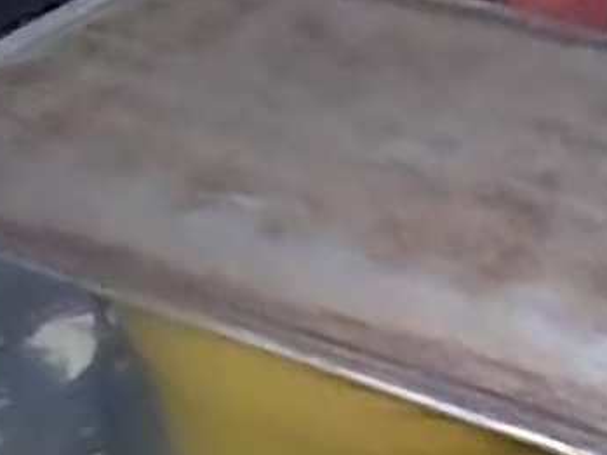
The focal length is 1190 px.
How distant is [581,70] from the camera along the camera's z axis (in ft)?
2.03

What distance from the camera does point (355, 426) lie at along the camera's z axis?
445mm

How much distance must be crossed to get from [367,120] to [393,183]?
0.06 m

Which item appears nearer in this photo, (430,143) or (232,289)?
(232,289)

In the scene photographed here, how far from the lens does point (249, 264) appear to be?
478 millimetres

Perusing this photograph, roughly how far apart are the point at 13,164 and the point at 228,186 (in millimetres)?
96

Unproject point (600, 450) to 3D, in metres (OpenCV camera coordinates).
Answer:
(0.098, 0.074, 0.384)

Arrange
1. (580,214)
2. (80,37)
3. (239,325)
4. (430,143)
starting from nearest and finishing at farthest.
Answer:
1. (239,325)
2. (580,214)
3. (430,143)
4. (80,37)

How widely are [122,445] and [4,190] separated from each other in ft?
1.20

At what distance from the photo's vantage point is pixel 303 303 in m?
0.46

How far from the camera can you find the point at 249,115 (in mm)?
574

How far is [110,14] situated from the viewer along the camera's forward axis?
681mm

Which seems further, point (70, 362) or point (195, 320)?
point (70, 362)

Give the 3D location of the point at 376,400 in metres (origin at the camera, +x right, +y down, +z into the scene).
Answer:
(0.026, 0.063, 0.429)

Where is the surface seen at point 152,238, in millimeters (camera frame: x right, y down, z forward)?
(-61, 5, 496)

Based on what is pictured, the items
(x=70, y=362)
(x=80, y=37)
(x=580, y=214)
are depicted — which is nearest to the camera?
(x=580, y=214)

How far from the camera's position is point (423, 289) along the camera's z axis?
46.0 centimetres

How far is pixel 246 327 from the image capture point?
44.6 centimetres

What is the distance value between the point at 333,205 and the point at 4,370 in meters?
0.48

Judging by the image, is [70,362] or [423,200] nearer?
[423,200]

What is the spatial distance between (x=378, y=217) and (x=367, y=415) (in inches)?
3.94

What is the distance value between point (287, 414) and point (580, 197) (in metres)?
0.16

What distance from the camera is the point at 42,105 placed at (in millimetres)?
606
